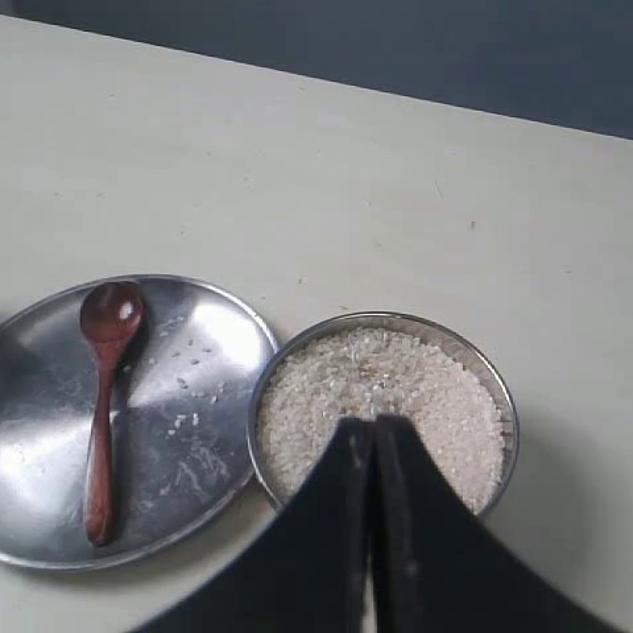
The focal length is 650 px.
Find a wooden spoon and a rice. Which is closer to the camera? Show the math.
Wooden spoon: at (112, 309), depth ~ 43.6 cm
Rice: at (364, 372), depth ~ 37.0 cm
Compare the depths: 37.0 < 43.6
Answer: rice
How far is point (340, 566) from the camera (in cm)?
7.0
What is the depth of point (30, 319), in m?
0.43
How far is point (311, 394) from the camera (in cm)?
34.6
